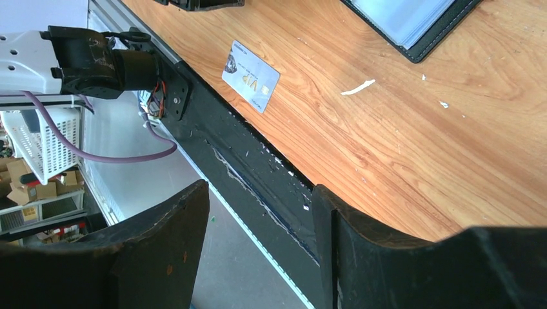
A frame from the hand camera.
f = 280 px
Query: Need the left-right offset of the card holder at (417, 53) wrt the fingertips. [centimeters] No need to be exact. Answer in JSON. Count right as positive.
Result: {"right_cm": 12}
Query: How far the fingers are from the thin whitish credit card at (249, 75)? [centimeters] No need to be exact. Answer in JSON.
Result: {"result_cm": 22}
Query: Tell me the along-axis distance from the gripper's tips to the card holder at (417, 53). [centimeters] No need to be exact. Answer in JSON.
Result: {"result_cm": 11}
